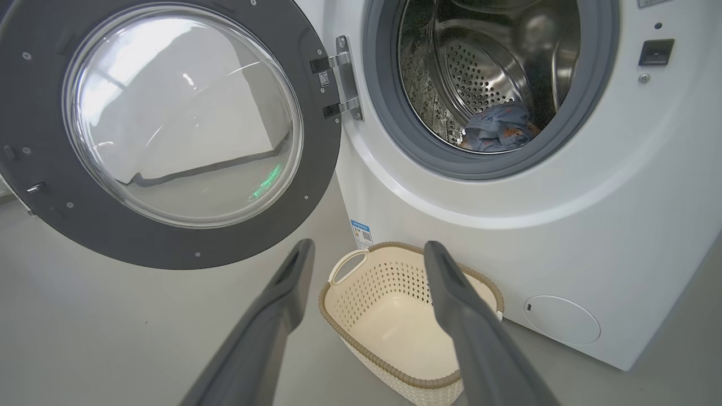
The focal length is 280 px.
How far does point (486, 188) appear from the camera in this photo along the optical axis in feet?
1.30

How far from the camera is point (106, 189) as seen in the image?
0.33m

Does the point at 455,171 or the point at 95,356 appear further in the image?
the point at 95,356

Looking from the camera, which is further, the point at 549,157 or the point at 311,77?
the point at 311,77

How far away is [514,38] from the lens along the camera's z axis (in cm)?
55.6

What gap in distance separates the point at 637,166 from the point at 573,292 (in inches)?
7.47

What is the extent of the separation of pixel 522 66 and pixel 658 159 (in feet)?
1.38

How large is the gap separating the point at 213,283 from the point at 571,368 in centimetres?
81.3

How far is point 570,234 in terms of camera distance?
32.9 centimetres

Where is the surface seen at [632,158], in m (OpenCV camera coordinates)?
(0.271, -0.045, 0.262)

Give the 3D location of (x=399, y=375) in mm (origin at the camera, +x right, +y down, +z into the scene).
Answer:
(48, 212, 333)

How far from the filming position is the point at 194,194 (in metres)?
0.38

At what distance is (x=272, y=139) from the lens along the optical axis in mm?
415

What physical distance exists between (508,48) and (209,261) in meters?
0.71

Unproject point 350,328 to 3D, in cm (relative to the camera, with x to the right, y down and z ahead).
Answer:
(-2.0, 24.3, 52.9)

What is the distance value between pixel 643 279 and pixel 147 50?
2.062ft

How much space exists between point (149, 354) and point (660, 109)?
3.030 feet

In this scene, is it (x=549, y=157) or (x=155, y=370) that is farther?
(x=155, y=370)

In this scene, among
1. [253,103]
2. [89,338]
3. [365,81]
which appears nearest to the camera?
[253,103]

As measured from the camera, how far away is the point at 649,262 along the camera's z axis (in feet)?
0.93

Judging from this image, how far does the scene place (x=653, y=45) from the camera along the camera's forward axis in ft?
0.71

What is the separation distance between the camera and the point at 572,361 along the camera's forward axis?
1.352 feet

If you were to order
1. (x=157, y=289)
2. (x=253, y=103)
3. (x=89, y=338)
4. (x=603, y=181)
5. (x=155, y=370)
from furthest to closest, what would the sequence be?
(x=157, y=289)
(x=89, y=338)
(x=155, y=370)
(x=253, y=103)
(x=603, y=181)
